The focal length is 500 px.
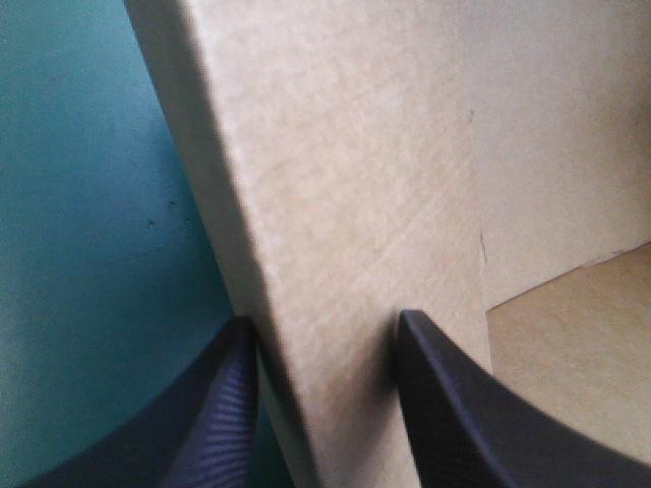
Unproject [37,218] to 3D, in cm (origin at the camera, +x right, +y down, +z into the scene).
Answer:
(-12.8, 0.0, 22.9)

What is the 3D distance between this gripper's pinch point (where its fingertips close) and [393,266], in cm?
2.7

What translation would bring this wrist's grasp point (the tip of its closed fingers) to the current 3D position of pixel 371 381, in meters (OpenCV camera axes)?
(0.011, 0.008, 0.003)

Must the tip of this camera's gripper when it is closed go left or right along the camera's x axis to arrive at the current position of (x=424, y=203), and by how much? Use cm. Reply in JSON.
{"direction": "right", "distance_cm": 2.8}

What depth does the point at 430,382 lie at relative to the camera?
0.296 feet

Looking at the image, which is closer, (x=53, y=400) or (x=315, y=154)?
(x=315, y=154)

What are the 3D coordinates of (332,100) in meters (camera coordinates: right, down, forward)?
(0.002, -0.025, 0.107)

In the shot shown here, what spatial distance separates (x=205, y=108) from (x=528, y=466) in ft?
0.230

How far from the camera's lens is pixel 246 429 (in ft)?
0.338

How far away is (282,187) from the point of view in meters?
0.096

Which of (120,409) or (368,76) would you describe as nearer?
(368,76)

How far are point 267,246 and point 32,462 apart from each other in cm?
20.2

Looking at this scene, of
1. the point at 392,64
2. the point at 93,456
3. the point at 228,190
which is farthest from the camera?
the point at 392,64

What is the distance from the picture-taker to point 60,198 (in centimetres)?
23.3

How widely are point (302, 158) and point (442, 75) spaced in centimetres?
7.2

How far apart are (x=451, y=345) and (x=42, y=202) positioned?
20.4 cm

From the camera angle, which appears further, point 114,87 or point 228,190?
point 114,87

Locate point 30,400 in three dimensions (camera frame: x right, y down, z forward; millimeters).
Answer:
(-129, 80, 224)

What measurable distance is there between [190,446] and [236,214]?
4.0 centimetres

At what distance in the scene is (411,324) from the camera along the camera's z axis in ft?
0.350

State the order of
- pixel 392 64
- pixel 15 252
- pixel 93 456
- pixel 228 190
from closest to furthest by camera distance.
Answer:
pixel 93 456 → pixel 228 190 → pixel 392 64 → pixel 15 252

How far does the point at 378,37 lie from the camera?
0.397ft

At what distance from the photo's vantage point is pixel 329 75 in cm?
10.6

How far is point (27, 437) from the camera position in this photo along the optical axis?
223mm

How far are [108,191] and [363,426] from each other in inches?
6.81

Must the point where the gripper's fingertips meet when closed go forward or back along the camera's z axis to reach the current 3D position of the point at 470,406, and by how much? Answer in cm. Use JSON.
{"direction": "back", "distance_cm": 4.3}

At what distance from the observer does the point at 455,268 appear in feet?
0.538
